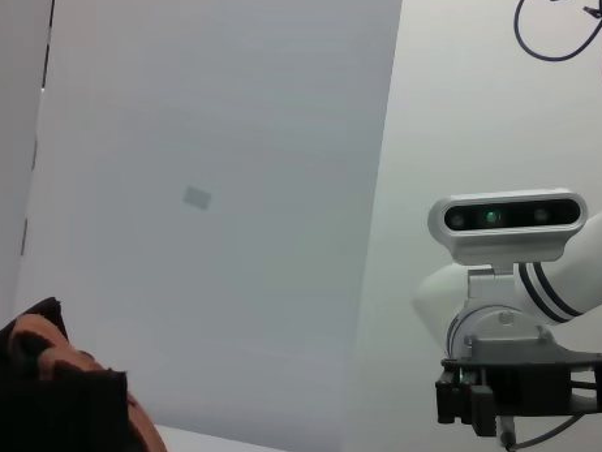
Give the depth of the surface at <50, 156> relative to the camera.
Approx. 93.5 centimeters

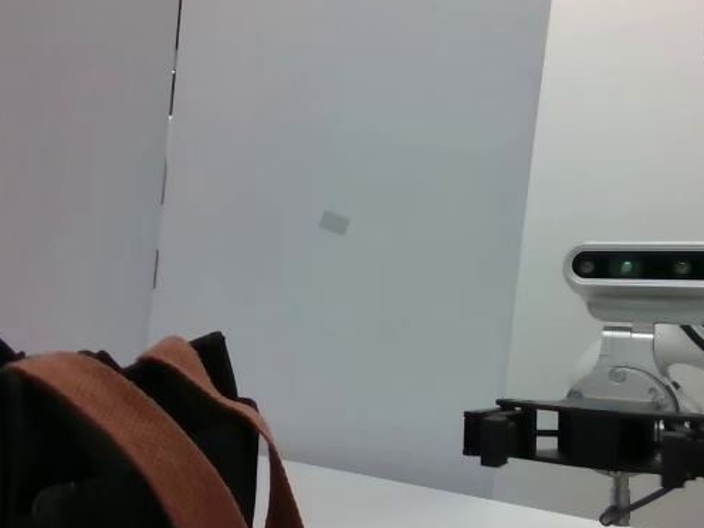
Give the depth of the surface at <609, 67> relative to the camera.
Approx. 219.9 centimeters

